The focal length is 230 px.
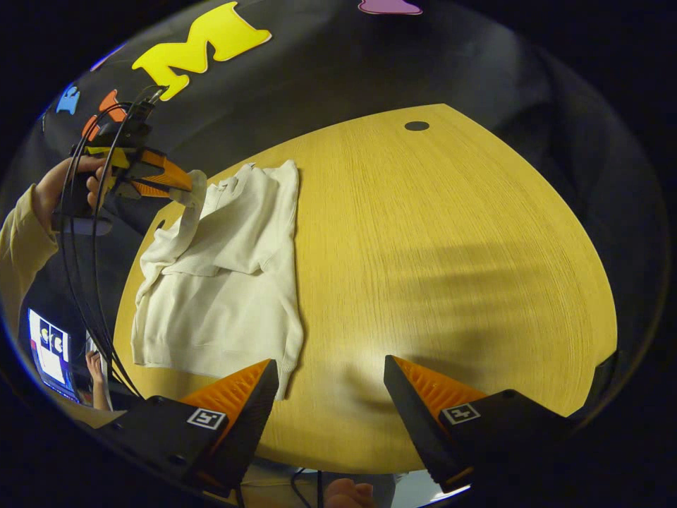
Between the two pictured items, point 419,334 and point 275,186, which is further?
point 275,186

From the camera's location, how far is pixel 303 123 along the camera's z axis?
0.523 m

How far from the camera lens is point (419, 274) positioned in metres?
0.229

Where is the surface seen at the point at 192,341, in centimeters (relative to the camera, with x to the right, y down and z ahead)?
(-22.3, 15.2, 26.8)

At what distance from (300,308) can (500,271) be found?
230 mm

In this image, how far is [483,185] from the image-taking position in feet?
0.855

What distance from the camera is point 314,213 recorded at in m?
0.340

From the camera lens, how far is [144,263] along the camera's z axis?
413mm

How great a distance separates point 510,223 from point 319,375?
296 millimetres

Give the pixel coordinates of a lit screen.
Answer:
(48, 346)

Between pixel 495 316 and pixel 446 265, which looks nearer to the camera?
pixel 495 316

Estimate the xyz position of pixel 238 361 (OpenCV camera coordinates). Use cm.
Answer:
(-12.3, 15.2, 23.2)

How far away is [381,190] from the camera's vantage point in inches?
12.59

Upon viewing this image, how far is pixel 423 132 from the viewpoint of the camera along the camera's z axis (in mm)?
380

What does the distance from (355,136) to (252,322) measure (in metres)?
0.470

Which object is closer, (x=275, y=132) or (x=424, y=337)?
(x=424, y=337)

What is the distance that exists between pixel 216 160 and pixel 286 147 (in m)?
0.257

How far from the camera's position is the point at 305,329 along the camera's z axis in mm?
239
